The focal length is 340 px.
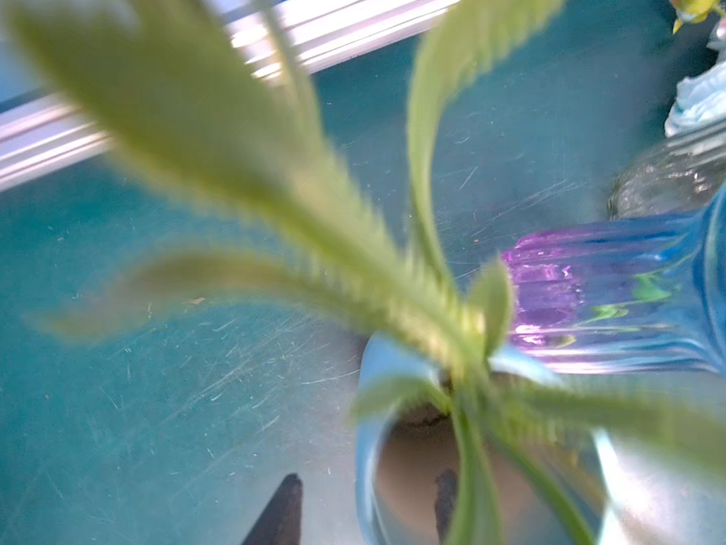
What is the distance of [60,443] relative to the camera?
1.065ft

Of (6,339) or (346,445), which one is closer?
(346,445)

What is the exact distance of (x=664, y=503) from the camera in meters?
0.276

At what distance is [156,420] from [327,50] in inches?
13.32

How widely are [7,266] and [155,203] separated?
161 mm

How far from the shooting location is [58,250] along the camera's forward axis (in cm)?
33.6

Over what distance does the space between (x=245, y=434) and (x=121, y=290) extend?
0.176 meters

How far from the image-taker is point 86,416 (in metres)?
0.324

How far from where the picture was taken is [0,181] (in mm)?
278

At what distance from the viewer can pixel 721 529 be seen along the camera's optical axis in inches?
10.65

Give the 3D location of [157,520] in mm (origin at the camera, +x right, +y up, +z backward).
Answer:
(-192, -217, -313)

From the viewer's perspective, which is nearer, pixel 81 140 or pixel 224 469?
pixel 81 140

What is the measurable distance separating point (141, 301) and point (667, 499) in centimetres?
49.7

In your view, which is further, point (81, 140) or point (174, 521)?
point (174, 521)

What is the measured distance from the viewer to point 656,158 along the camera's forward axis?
0.294m

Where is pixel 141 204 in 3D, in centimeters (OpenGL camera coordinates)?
(-21.4, 6.0, -33.2)

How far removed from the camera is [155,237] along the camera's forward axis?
329mm

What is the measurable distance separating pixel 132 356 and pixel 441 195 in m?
0.322

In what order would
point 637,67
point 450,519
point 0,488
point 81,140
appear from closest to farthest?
point 450,519
point 81,140
point 637,67
point 0,488

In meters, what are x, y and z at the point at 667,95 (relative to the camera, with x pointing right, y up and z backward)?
(0.268, 0.146, -0.297)

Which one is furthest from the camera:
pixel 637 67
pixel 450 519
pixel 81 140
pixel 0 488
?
pixel 0 488

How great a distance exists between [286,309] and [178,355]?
0.362 feet

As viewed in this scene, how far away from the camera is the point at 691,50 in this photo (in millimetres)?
298
